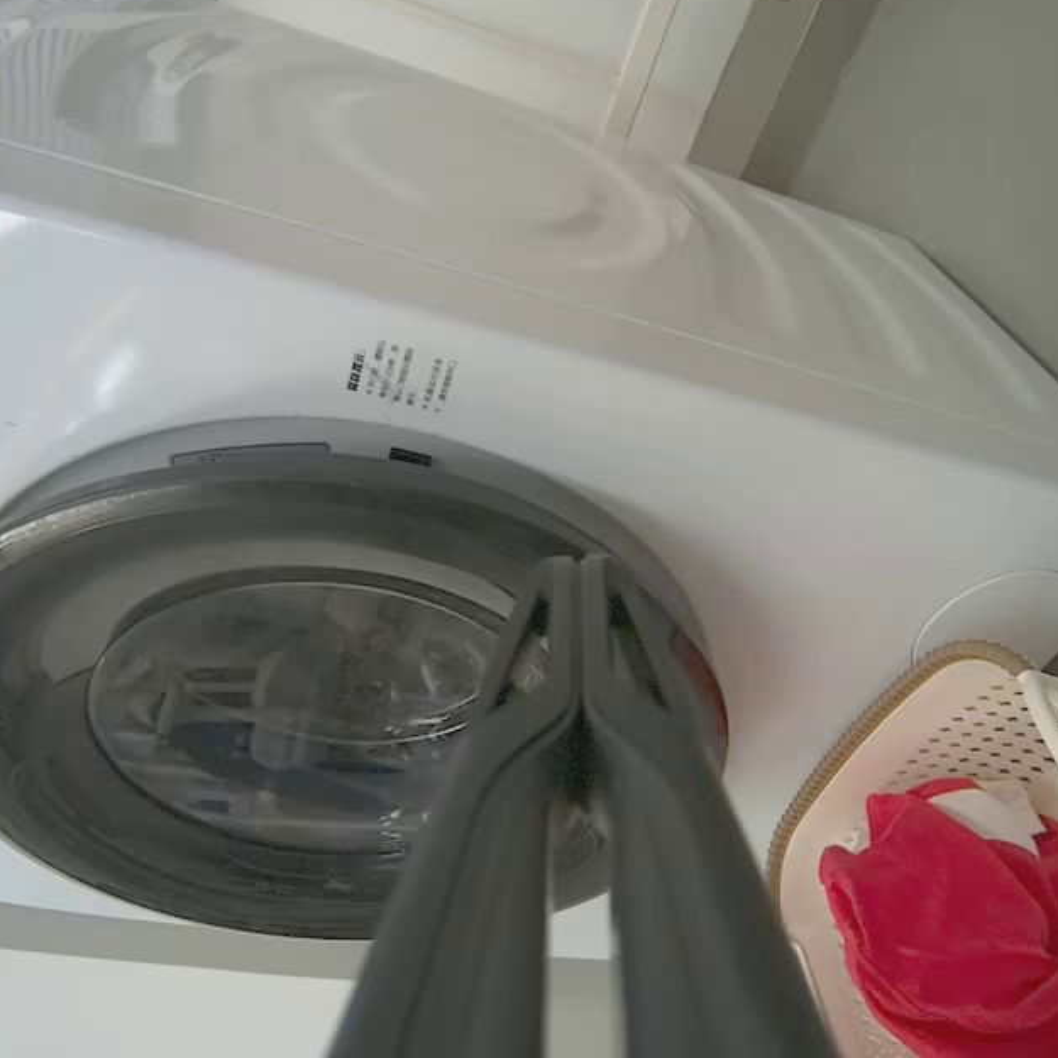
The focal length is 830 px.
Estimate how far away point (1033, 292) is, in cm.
64.1
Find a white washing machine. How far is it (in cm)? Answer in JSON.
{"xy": [173, 341], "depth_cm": 37.8}
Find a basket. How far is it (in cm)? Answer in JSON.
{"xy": [979, 716], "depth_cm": 49.8}
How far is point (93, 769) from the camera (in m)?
0.533
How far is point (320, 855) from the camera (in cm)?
62.4
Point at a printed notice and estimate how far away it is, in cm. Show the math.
Pixel: (398, 374)
Edges: (351, 362), (453, 388)
Apparent size = sqrt((453 - 351)^2 + (388 - 362)^2) = 105 px
Actual size: about 4.9 cm
Depth = focal length * actual size / apparent size = 830 * 4.9 / 105 = 38.7 cm
